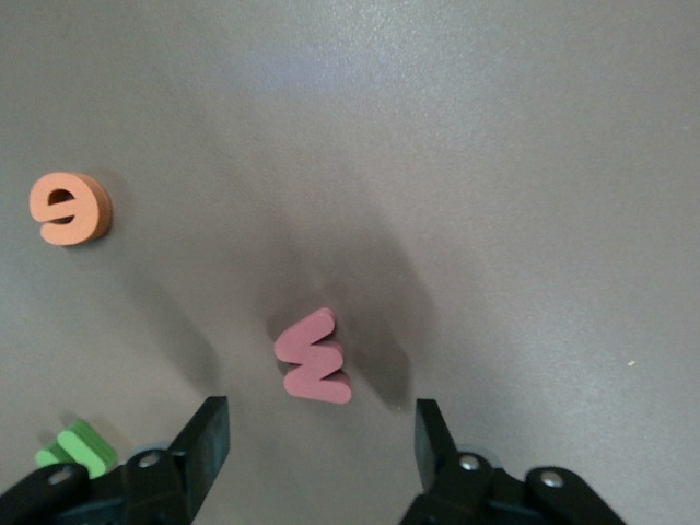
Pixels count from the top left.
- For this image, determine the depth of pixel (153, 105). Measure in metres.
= 0.148
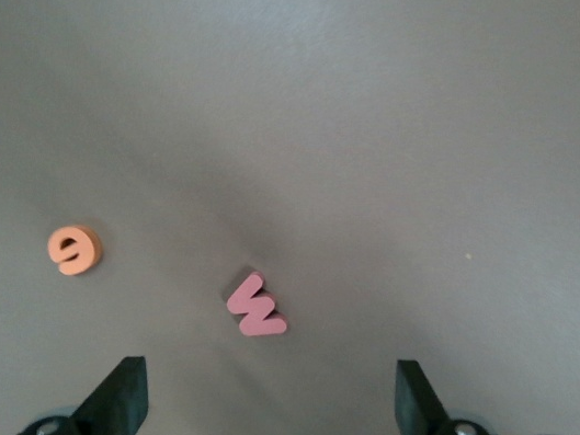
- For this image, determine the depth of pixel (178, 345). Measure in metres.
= 0.245
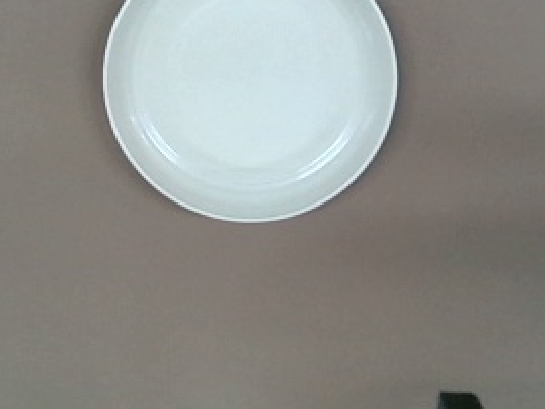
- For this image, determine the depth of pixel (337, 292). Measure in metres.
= 0.605
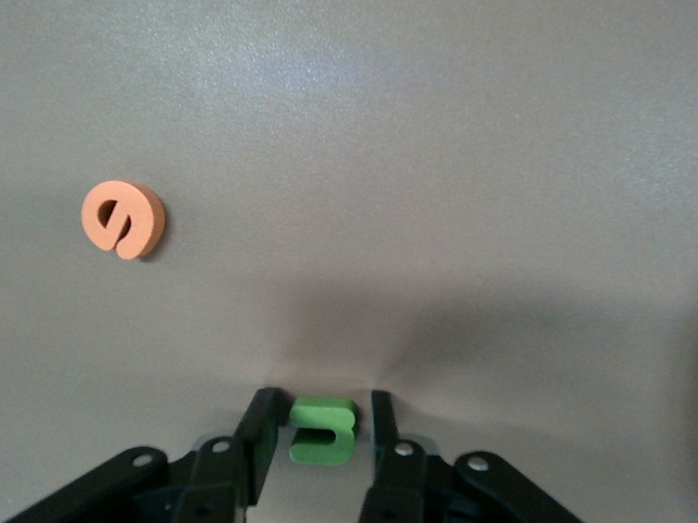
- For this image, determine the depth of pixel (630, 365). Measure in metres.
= 0.148
